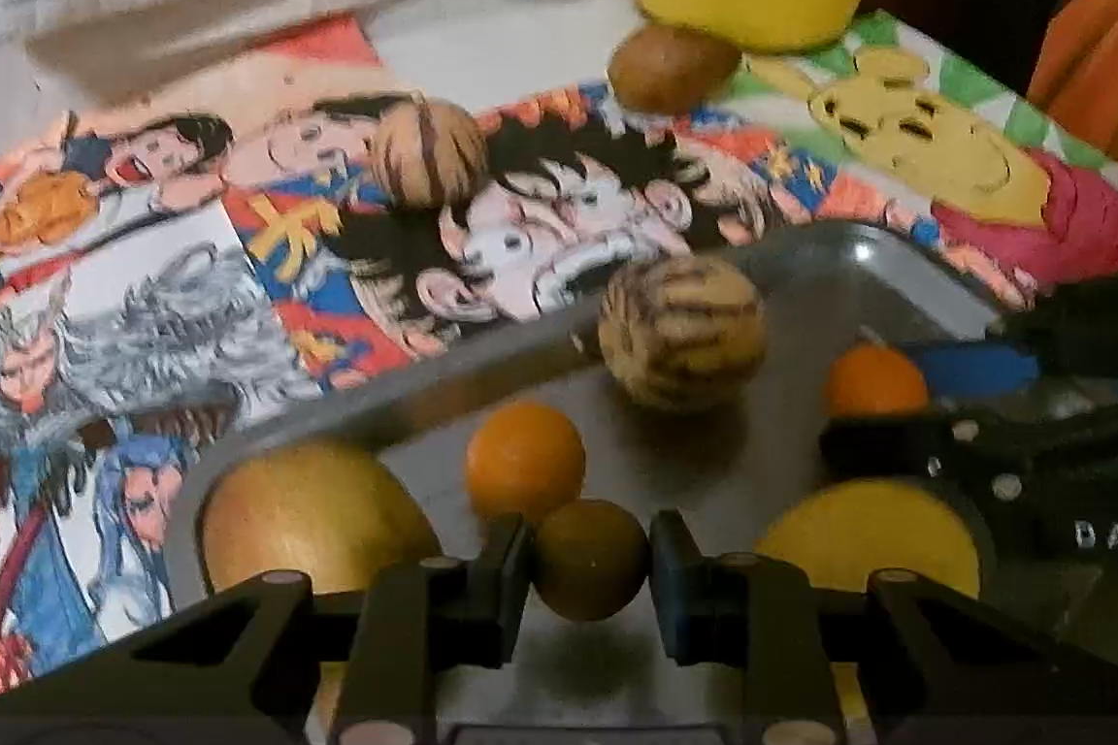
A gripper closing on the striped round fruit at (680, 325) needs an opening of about 5.1 cm.
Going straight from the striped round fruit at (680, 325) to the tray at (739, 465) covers 5.3 cm.
